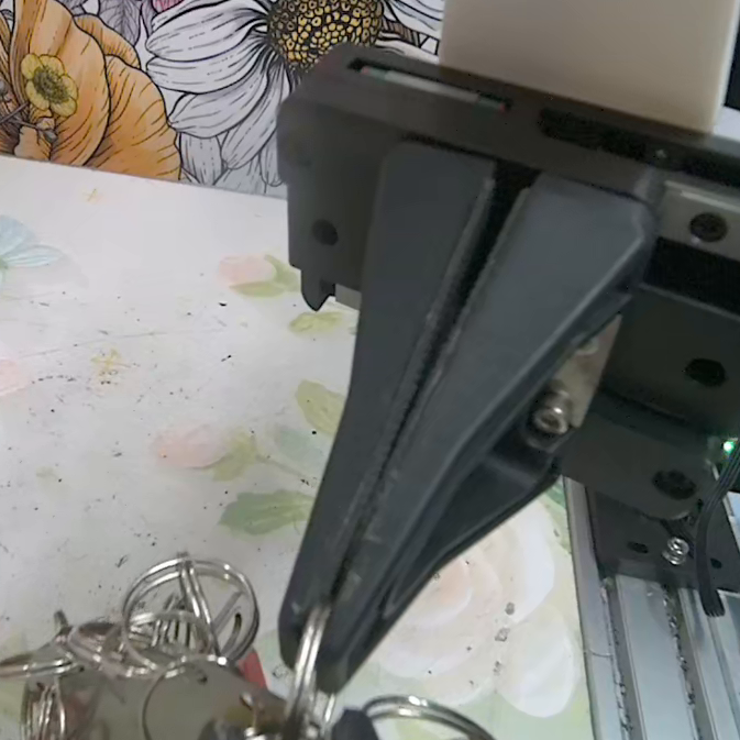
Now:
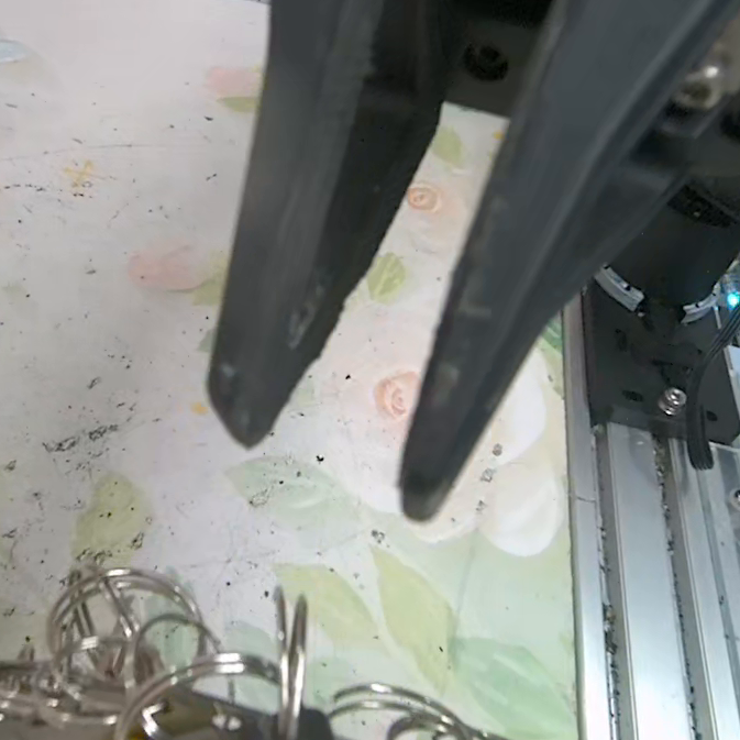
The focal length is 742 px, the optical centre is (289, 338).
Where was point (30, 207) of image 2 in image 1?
[62, 397]
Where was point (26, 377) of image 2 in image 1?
[59, 559]
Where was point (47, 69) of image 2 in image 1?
[77, 270]
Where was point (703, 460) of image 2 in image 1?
[713, 607]
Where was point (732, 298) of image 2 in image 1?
[727, 445]
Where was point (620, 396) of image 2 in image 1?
[625, 548]
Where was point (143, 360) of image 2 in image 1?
[167, 536]
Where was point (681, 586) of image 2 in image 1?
out of view
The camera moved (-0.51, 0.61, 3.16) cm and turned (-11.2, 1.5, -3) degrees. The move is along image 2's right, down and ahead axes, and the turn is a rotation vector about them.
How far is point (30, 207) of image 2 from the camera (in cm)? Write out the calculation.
In image 1: (62, 397)
Lens distortion: small, but non-square pixels can throw off triangulation
Depth ≈ 41.6 cm
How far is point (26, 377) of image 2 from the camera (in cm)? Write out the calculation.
In image 1: (59, 559)
Lens distortion: small, but non-square pixels can throw off triangulation
Depth ≈ 34.1 cm
